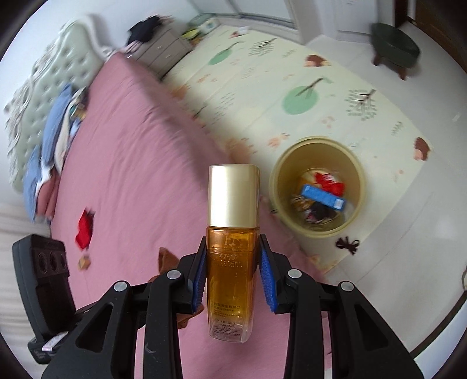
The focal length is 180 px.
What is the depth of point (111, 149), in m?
0.49
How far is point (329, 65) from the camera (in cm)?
69.7
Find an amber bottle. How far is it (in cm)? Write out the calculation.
Pixel: (231, 262)
Endpoints: (206, 252), (258, 254)
Span in the image = sqrt((258 - 206)**2 + (254 - 252)**2) = 52 px
True span ~ 2.8 cm
Distance = focal length * true span / span in the image = 180 * 2.8 / 52 = 9.7 cm
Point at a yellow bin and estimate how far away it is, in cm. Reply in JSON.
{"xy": [317, 187], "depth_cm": 67.4}
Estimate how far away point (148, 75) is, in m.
0.84
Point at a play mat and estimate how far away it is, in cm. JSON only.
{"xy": [321, 87], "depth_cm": 71.5}
